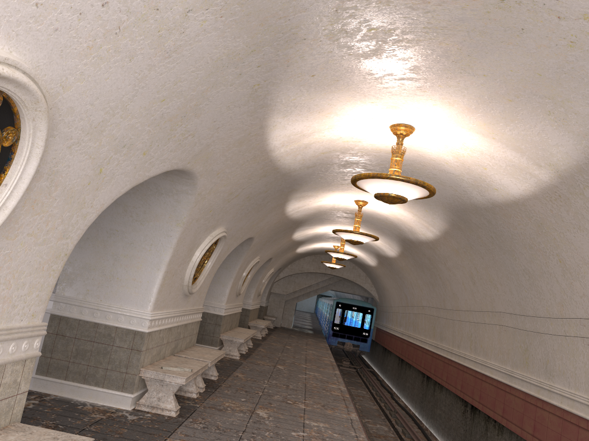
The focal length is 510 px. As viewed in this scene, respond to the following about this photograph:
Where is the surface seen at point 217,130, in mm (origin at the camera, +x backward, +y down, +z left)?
(-4885, -868, 741)

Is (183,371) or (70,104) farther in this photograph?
(183,371)

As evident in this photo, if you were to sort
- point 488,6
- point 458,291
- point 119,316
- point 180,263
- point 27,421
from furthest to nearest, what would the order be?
point 458,291, point 180,263, point 119,316, point 27,421, point 488,6

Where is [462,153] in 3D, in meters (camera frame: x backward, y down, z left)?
(-6.38, -0.85, -2.10)

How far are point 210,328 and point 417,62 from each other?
371 inches

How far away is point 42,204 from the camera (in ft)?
11.0

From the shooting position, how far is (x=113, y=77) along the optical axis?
3105 mm

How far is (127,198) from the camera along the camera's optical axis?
6267 millimetres

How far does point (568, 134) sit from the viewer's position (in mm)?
4710

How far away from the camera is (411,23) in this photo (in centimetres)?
389

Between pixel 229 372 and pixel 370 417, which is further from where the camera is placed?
pixel 370 417

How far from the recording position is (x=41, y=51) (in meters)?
2.52

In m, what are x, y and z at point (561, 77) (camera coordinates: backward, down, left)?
(-4.07, -1.14, -2.13)

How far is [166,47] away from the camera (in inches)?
127

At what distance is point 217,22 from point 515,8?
204 cm

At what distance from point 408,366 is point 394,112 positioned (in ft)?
43.3

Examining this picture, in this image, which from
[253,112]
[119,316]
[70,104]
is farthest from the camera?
[119,316]

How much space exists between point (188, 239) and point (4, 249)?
151 inches

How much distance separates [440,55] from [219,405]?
5.72 m

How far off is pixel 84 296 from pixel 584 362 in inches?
254

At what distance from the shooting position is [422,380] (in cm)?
1493

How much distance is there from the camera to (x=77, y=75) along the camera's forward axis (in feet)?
9.37

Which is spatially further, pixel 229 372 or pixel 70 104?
pixel 229 372
